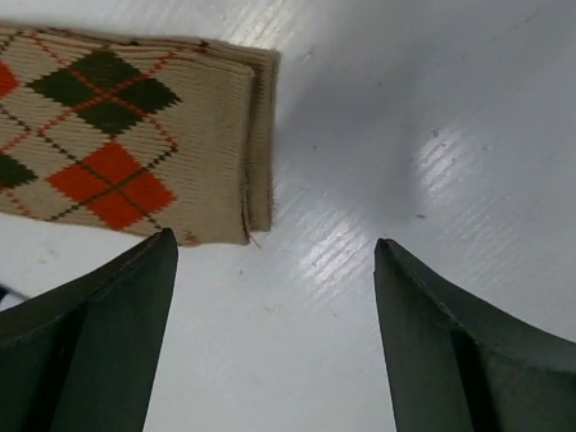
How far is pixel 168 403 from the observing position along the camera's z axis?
10.03 inches

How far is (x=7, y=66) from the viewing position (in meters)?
0.189

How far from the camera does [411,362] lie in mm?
105

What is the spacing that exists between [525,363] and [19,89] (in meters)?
0.196

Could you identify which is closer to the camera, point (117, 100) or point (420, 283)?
point (420, 283)

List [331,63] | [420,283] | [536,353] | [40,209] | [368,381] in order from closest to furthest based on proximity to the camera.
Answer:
[536,353] < [420,283] < [331,63] < [40,209] < [368,381]

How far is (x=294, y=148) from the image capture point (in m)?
0.197

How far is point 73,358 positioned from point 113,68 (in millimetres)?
127

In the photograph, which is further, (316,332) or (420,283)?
(316,332)

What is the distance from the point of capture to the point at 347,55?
181 millimetres

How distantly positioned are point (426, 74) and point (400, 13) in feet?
0.078

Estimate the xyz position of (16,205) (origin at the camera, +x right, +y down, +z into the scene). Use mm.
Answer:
(-114, -4, 211)

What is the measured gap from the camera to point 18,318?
0.085 meters

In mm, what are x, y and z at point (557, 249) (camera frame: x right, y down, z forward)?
(107, 13, 198)

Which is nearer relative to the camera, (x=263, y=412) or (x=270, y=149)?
(x=270, y=149)

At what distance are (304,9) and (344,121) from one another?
0.142ft

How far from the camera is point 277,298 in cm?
22.3

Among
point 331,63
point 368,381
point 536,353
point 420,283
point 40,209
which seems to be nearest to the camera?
point 536,353

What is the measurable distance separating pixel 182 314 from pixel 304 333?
5.6cm

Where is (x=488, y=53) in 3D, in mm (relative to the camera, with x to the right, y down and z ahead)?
(71, -58, 174)

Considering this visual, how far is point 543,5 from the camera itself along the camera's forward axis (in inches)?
6.53

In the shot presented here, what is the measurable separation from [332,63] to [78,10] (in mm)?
99

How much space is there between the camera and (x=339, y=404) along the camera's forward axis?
9.50 inches
